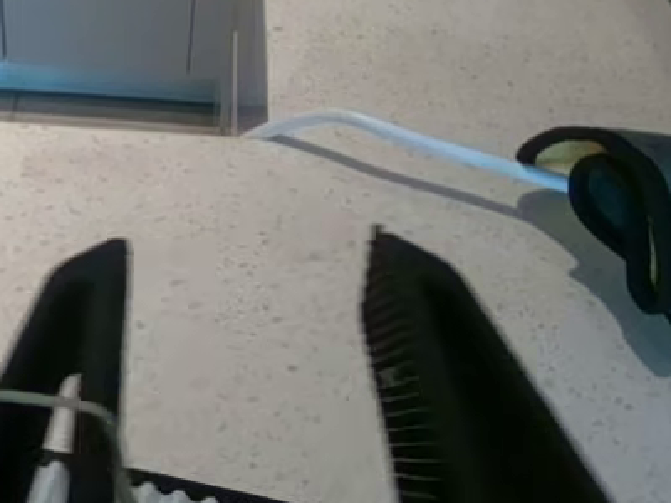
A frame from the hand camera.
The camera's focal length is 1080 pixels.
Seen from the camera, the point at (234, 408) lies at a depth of 37.1 cm.
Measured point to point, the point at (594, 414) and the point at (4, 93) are 141.3 cm apart.
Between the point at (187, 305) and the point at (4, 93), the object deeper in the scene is the point at (4, 93).
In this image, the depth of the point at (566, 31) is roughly 58.9 cm.
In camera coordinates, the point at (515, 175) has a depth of 45.7 cm.
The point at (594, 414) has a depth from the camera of 39.6 cm.
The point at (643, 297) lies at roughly 40.5 cm from the camera.
